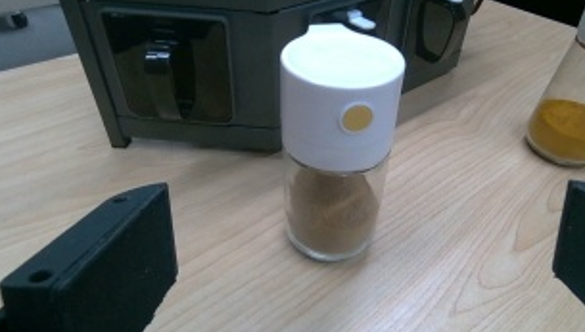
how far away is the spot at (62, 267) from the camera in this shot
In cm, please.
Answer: 6.6
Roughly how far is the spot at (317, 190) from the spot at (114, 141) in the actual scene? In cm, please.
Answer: 24.1
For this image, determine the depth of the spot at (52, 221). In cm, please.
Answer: 33.9
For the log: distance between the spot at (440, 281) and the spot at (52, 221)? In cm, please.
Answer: 30.0
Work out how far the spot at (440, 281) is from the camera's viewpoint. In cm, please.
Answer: 28.8
